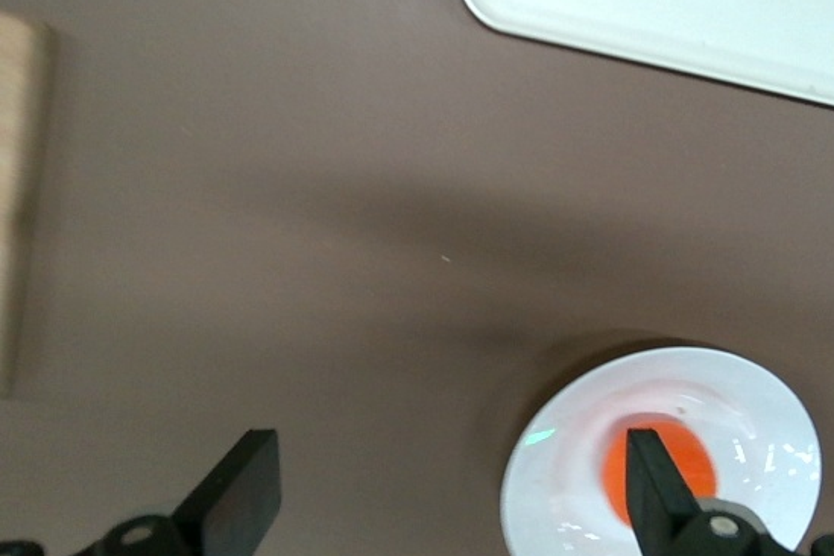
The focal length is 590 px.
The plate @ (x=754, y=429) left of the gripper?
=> No.
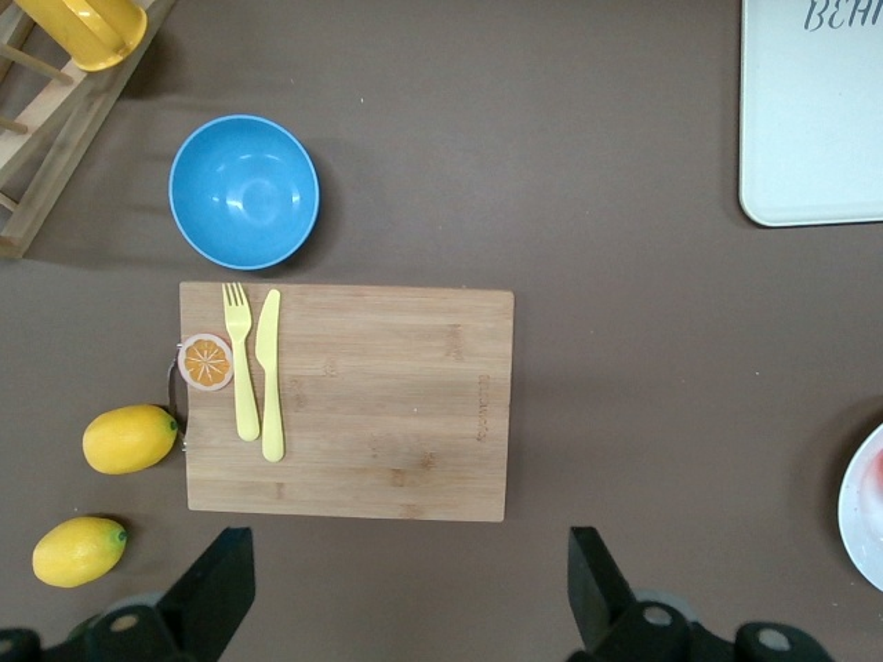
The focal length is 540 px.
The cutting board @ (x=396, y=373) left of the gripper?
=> Yes.
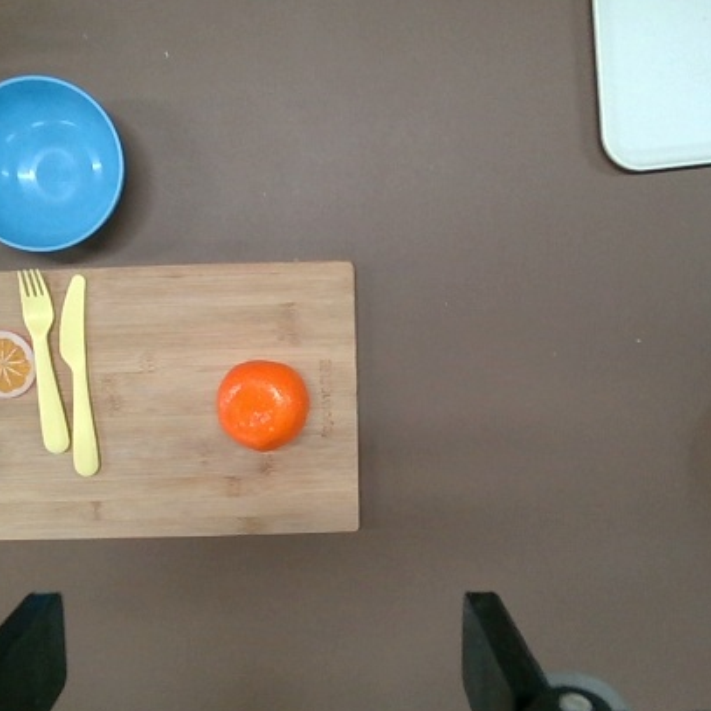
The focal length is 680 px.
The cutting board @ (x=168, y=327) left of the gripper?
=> Yes.
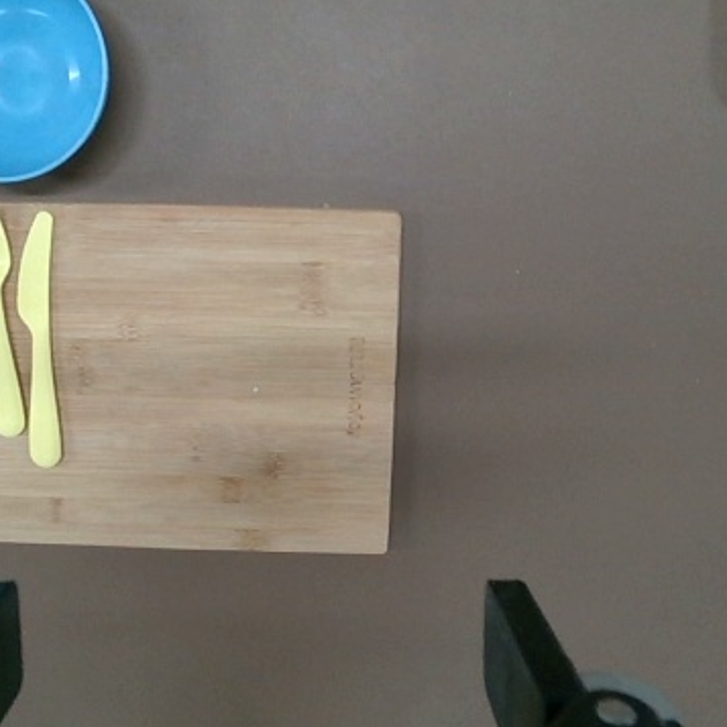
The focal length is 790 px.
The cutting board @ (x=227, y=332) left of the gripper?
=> Yes.
